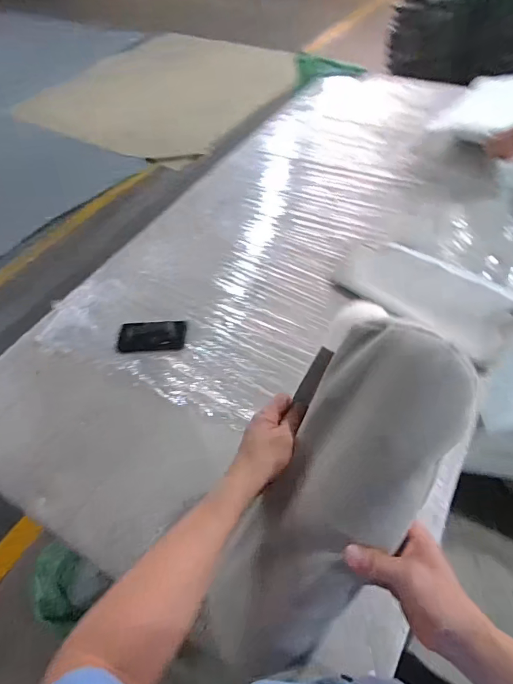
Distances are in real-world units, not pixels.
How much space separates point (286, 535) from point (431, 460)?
0.180m

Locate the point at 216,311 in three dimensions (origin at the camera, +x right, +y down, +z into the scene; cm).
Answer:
(-9.9, -7.2, 101.1)

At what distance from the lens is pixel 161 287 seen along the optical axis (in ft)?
3.520

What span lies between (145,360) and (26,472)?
32.9 cm

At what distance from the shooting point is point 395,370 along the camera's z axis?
1.380 feet

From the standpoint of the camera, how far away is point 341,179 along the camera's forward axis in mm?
1357

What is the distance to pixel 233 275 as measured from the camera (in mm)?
1098

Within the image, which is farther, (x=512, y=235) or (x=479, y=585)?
(x=479, y=585)

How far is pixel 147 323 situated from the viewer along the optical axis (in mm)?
1013

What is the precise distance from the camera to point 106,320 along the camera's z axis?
1.022 metres

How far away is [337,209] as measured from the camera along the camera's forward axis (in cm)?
124.2

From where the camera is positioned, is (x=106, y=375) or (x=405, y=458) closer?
(x=405, y=458)

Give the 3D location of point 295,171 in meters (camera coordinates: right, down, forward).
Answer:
(0.127, -0.556, 1.382)

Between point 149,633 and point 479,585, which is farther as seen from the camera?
point 479,585

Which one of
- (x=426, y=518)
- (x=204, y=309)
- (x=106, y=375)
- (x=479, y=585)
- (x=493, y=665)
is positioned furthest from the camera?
(x=479, y=585)

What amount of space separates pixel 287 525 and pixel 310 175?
3.933 feet

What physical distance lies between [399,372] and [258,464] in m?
0.191

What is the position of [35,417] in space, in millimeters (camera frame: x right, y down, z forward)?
(-476, 165, 872)

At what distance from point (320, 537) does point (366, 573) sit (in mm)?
58

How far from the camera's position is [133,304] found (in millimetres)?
1051

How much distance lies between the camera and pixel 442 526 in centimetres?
67.3

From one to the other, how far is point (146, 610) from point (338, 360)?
0.322 metres

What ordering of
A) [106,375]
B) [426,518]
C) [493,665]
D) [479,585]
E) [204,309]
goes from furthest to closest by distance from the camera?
[479,585] > [204,309] > [106,375] > [426,518] > [493,665]
